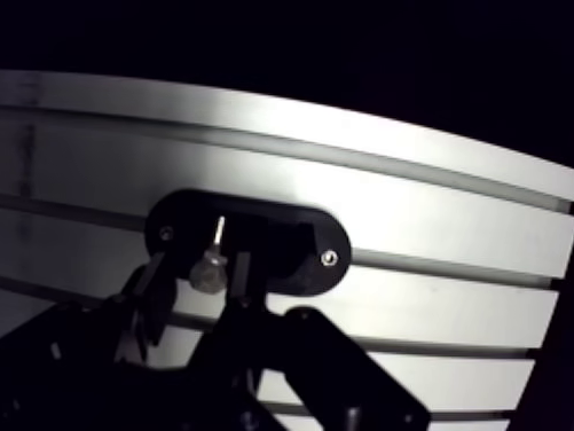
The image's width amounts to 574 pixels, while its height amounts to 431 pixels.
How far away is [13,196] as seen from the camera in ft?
0.703

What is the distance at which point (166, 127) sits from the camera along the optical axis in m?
0.215

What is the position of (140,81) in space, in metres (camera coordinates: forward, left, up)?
(0.205, 0.073, 0.068)

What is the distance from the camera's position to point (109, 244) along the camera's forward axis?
0.721 ft

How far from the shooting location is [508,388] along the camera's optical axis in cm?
25.4

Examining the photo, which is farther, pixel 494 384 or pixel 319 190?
pixel 494 384

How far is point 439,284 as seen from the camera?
23.6cm

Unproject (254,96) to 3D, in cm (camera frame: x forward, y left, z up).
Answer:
(21.1, 1.6, 5.8)

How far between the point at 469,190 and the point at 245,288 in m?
0.145

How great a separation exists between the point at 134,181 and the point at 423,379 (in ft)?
0.665

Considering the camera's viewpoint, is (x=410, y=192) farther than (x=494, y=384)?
No

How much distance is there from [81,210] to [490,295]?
0.239 m

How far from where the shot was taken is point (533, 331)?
24.6 cm

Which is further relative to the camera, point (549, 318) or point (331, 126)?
point (549, 318)

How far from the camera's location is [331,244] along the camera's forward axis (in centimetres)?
21.5

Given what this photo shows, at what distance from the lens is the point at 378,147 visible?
0.720ft

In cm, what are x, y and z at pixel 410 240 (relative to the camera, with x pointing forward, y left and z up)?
(22.9, -6.6, -1.3)

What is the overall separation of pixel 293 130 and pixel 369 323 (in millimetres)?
113

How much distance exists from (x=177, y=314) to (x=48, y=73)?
150 mm

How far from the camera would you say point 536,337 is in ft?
0.812

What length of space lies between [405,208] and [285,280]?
73 millimetres
